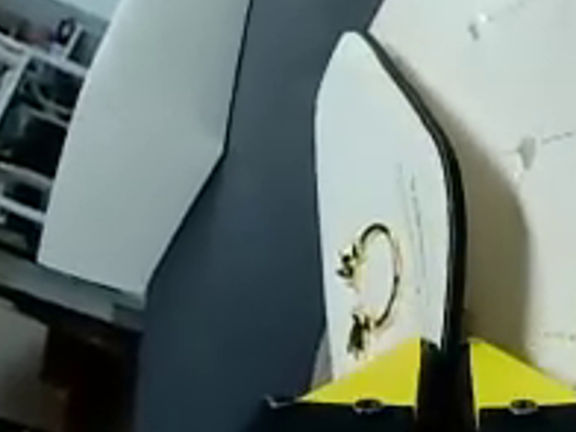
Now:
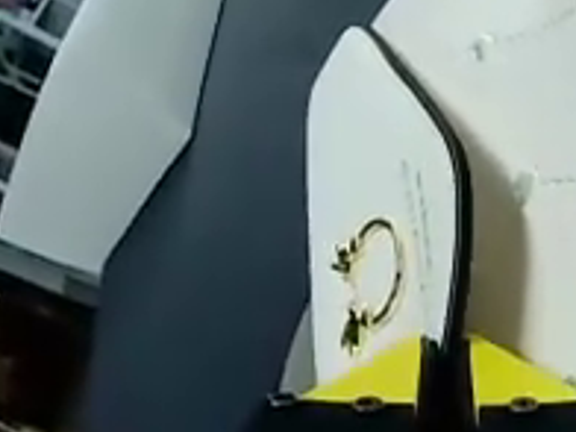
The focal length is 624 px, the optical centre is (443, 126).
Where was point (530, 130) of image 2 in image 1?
[518, 110]
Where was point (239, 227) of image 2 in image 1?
[271, 238]
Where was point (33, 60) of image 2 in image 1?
[67, 92]
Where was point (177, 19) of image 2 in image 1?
[202, 40]
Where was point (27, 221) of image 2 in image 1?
[67, 249]
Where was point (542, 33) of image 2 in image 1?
[529, 3]
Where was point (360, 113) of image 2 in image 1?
[357, 118]
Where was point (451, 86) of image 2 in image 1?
[444, 76]
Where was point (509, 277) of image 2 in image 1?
[505, 257]
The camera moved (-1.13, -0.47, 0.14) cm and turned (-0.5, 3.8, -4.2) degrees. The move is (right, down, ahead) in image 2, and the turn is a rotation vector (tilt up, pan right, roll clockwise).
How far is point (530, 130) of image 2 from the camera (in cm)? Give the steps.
Same point in image 1: (518, 110)
Lens distortion: small
Corrected for the turn = (518, 110) rotated by (0.5, -3.8, 4.2) degrees = (477, 109)
Disparity in x = 477 − 530 = -53 px
Pixels from centre = 477 − 443 = 34 px
Depth = (focal length × move right − pixels from centre × move ahead) / disparity = (624 × (-1.13) − 34 × 0.14) / (-53) = (-705.12 − 4.76) / (-53) = -709.88 / (-53) = 13.4 cm
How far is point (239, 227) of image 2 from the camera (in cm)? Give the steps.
Same point in image 1: (271, 238)
Lens distortion: too large to triangulate
Depth ≈ 37.3 cm
